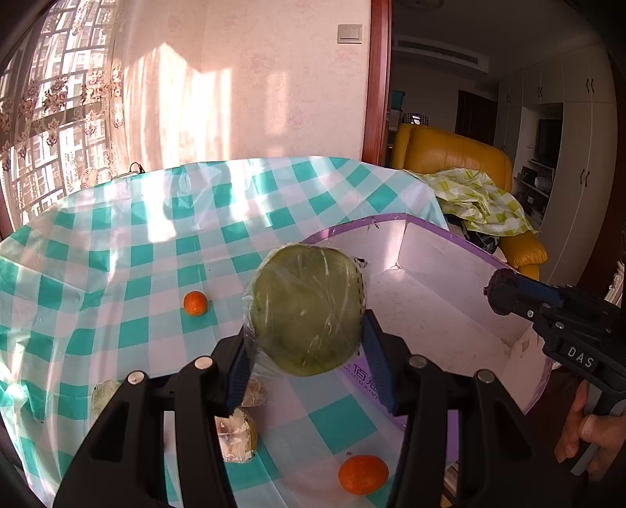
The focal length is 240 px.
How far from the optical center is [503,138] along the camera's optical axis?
228.2cm

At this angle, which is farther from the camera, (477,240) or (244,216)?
(477,240)

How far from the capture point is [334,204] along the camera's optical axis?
56.9 centimetres

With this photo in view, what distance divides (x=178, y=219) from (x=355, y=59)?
2.495 feet

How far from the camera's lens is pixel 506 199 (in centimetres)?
96.3

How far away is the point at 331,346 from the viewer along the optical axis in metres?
0.099

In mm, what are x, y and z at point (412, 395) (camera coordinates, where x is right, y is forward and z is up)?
(32, 63, -44)

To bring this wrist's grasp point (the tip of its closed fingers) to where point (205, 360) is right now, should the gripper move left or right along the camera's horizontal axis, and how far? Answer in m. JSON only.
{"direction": "left", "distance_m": 0.038}

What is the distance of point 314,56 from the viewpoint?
653 mm

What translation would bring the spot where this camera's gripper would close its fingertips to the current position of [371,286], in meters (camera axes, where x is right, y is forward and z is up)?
(0.103, 0.278, -0.017)

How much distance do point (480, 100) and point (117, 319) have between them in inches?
207.01

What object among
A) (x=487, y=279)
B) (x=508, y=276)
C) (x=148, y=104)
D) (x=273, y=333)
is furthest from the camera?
(x=148, y=104)

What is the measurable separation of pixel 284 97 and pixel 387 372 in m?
0.966

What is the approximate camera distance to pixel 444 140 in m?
1.164

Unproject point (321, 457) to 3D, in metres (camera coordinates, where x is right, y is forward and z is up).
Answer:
(0.009, 0.178, -0.198)

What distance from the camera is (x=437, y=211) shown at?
0.414 meters

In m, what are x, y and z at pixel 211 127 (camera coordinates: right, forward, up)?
(-0.464, 0.936, 0.600)

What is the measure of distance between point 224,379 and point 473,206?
3.979ft

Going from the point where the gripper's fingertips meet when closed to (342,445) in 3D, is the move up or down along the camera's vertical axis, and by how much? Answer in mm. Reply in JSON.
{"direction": "down", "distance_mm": 157}

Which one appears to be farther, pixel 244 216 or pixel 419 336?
pixel 244 216

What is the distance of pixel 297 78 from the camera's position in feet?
2.361

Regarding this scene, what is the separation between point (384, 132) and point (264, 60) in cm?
55.9

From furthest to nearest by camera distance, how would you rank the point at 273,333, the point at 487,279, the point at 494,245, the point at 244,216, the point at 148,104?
the point at 494,245, the point at 148,104, the point at 244,216, the point at 487,279, the point at 273,333

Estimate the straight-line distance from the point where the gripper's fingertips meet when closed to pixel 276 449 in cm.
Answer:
16.9

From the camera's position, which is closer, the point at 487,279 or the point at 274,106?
the point at 487,279

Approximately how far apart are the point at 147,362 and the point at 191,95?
109.9 centimetres

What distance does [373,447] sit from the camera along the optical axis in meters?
0.186
